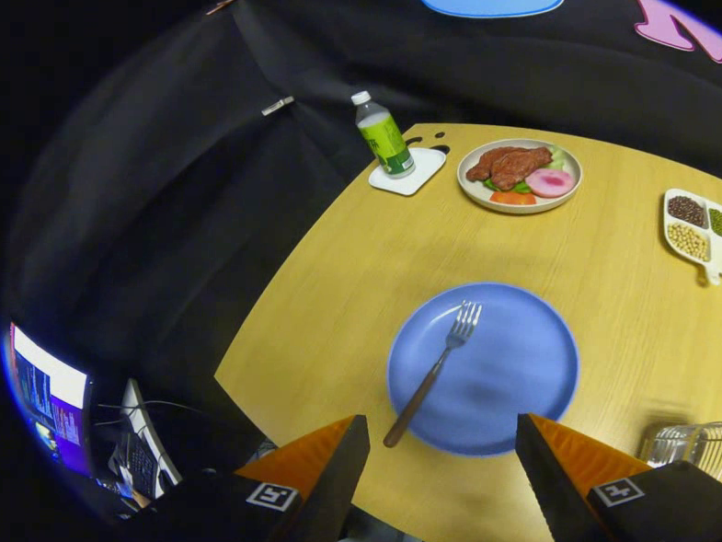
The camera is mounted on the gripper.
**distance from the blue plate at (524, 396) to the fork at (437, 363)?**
10.0 centimetres

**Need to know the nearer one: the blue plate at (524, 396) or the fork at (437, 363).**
the blue plate

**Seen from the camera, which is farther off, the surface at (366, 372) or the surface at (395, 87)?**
the surface at (395, 87)

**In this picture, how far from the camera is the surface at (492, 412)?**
24.2 centimetres

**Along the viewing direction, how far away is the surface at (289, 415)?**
36.2 centimetres

